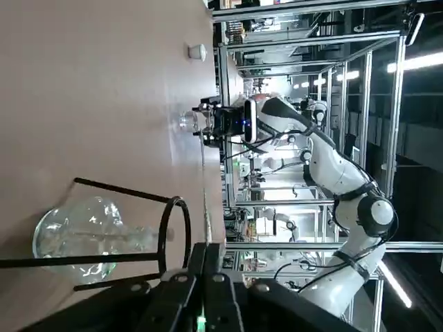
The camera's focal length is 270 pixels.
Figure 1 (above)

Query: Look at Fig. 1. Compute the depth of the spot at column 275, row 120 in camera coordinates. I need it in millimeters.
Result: about 783 mm
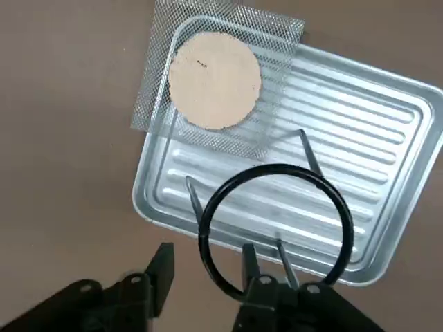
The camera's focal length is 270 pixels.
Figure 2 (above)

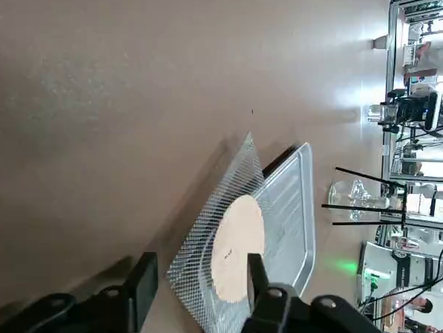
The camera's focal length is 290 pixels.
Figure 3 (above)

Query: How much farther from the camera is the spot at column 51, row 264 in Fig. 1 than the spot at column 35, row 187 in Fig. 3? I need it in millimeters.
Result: 78 mm
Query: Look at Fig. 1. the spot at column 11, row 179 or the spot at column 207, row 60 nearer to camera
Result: the spot at column 11, row 179
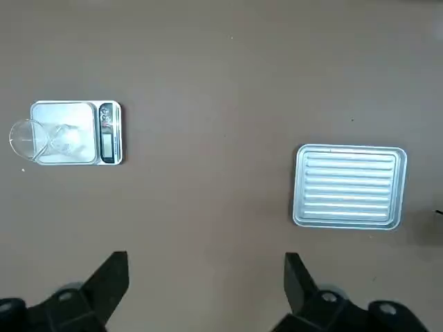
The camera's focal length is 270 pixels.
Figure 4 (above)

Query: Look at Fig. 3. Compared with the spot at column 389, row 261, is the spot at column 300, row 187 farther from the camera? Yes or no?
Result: no
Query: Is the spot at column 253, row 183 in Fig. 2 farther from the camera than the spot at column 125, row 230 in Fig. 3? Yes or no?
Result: yes
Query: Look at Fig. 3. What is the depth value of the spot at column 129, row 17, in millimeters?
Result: about 145 mm
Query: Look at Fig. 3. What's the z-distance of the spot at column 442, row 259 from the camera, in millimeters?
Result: about 937 mm
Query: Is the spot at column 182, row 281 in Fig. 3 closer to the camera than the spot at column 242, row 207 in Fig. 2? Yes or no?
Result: yes
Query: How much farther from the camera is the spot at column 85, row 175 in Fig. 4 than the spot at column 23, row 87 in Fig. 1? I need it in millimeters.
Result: 423 mm
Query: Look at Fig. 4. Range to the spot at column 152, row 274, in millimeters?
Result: about 676 mm
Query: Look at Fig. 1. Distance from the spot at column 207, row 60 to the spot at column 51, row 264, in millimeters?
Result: about 1031 mm
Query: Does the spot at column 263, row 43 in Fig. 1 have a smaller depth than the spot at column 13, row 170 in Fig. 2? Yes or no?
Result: no
